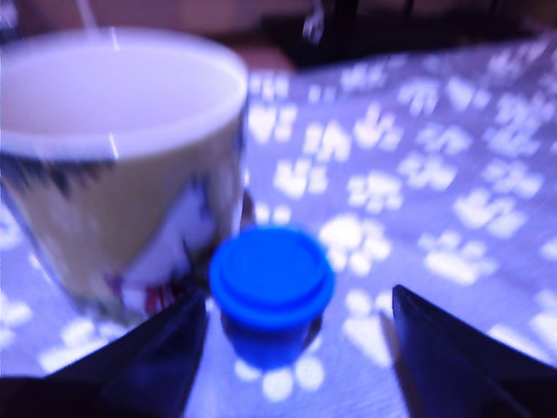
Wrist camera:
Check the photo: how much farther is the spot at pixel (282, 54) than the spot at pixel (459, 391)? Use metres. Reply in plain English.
How much farther the spot at pixel (282, 54) is than the spot at pixel (459, 391) from the camera: 0.300 meters.
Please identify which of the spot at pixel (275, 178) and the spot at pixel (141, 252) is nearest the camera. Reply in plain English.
Out of the spot at pixel (275, 178) and the spot at pixel (141, 252), closest to the camera is the spot at pixel (141, 252).
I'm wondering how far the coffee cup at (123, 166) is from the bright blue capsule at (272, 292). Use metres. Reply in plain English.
A straight line from the bright blue capsule at (272, 292) to the coffee cup at (123, 166) would be 0.049 meters long.
